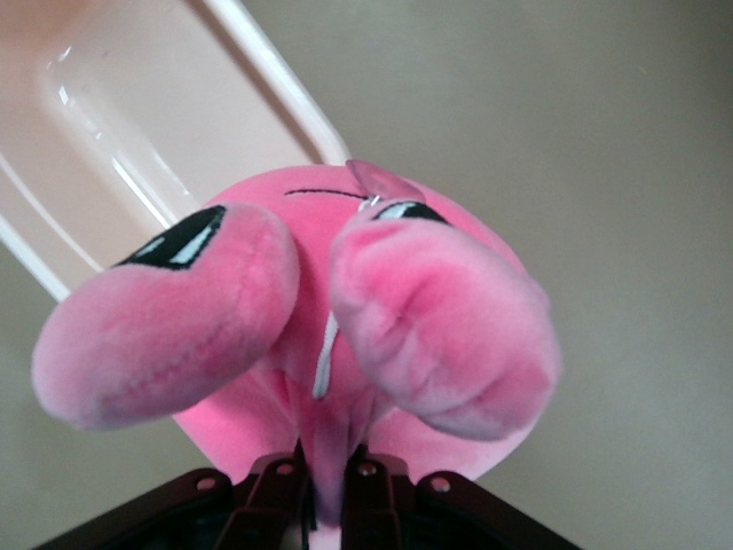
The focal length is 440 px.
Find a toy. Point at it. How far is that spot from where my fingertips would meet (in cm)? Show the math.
Where the fingertips would meet: at (340, 438), depth ≈ 16.4 cm
Toy: at (332, 308), depth ≈ 11.4 cm
Ahead = object depth - fingertip depth = 11.4 - 16.4 = -5.0 cm
Right of the fingertips ≈ 0.1 cm
Down from the fingertips ≈ -5.2 cm
Distance = √(ahead² + right² + down²) = √((-5.0)² + 0.1² + (-5.2)²) = 7.2 cm
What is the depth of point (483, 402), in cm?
10.0
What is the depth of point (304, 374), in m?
0.13
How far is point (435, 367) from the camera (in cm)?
10.1
